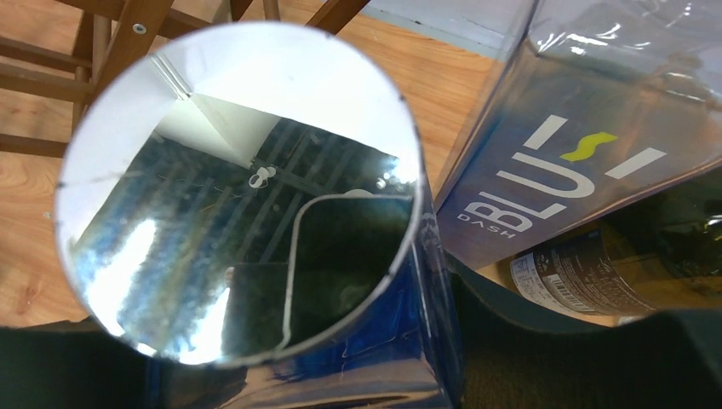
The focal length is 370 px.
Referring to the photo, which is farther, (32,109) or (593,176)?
(32,109)

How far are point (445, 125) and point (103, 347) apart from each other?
36.3cm

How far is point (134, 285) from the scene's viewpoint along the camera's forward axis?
0.06 metres

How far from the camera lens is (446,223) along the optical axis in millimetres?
210

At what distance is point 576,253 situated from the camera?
0.20m

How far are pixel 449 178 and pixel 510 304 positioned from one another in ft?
0.28

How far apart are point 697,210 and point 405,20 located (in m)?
0.36

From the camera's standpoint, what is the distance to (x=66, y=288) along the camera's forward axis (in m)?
0.34

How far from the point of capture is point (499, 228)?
0.18 m

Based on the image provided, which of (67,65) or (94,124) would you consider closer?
(94,124)

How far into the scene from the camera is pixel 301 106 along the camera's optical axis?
0.08 m

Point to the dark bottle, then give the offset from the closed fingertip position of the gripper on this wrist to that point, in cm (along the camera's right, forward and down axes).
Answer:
(579,282), offset (13.3, 6.0, 2.7)

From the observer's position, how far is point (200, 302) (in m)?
0.06

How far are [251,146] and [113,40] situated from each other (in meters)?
0.23

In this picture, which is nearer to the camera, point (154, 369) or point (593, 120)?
point (154, 369)

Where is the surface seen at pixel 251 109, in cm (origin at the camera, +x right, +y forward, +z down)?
(-2.2, 7.7, -1.9)

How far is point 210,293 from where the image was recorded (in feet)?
0.21

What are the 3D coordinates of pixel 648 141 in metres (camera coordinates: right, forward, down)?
(0.075, 0.093, -0.016)
